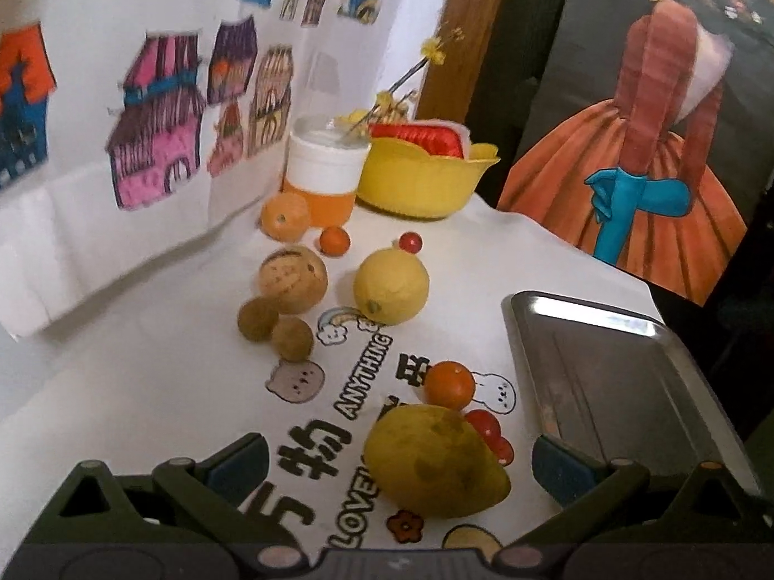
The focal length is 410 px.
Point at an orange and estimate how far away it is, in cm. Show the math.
Position in the image: (450, 384)
Edges: (425, 379), (475, 390)
Size in pixels = √((475 - 425)² + (390 - 379)²) = 51 px
Physical size ≈ 3.2 cm
Depth = focal length × physical size / size in pixels = 410 × 3.2 / 51 = 25.7 cm
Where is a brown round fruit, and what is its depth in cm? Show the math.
Position in the image: (292, 336)
Edges: (293, 317), (293, 362)
Size in pixels = 362 - 317 = 45 px
Physical size ≈ 2.8 cm
Depth = focal length × physical size / size in pixels = 410 × 2.8 / 45 = 25.5 cm
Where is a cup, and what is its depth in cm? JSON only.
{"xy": [324, 160], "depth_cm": 36.2}
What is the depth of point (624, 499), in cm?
7.7
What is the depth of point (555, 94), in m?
0.676
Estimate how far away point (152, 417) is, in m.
0.194
